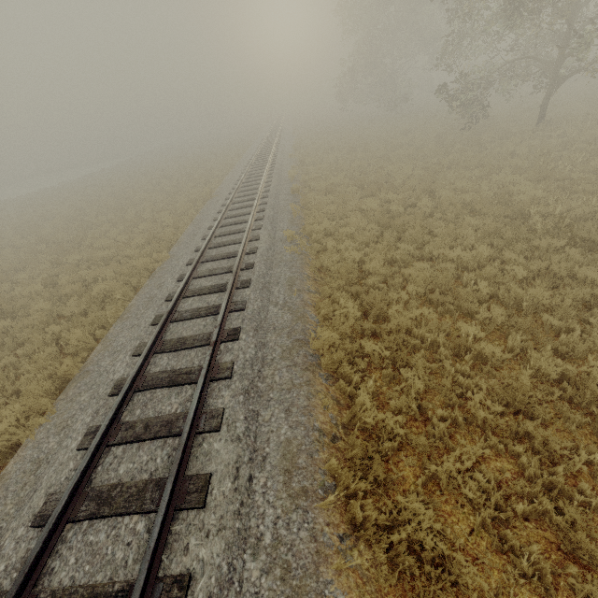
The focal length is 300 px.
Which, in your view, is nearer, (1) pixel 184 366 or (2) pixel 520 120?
(1) pixel 184 366

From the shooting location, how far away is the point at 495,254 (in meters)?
8.27

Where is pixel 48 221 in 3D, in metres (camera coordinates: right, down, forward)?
(-18.62, -5.72, 22.19)

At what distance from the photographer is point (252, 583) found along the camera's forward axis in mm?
3357

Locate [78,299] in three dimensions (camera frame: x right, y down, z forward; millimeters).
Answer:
(-7933, 17, 10734)

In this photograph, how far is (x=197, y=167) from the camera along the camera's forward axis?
29.4 meters

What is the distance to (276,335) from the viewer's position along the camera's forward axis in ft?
22.1

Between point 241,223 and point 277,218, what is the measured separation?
5.24 feet

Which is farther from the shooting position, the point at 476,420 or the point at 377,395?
the point at 377,395

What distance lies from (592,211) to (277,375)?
10.3 meters

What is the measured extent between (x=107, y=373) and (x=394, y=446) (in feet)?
20.2

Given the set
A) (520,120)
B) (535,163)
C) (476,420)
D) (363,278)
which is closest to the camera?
(476,420)

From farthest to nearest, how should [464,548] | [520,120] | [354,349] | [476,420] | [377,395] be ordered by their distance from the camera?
1. [520,120]
2. [354,349]
3. [377,395]
4. [476,420]
5. [464,548]

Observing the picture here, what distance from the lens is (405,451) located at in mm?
4312

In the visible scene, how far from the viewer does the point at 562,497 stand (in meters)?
3.91

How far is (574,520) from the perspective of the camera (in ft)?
11.5

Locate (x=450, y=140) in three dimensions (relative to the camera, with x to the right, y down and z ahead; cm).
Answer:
(999, -1042, 1967)

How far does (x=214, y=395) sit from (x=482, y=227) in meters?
9.41

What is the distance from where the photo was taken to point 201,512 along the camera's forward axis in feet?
12.8

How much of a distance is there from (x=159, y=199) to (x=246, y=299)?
1726 cm

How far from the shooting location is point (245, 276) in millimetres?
8977

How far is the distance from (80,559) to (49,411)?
3371 millimetres

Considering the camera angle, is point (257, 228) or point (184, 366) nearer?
point (184, 366)
